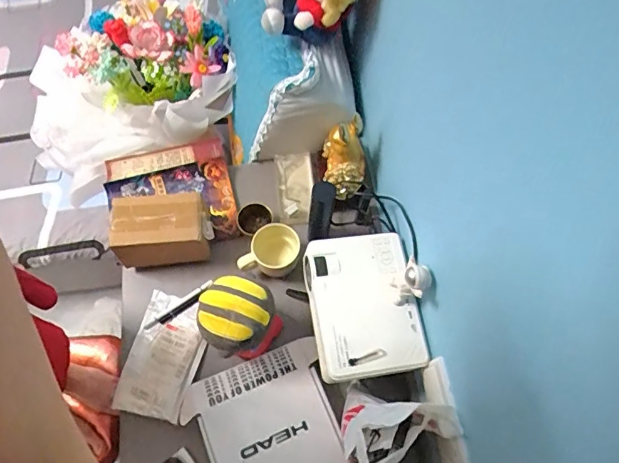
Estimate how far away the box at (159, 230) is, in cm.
82.5
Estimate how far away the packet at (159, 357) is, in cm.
79.0
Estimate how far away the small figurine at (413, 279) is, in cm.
65.1
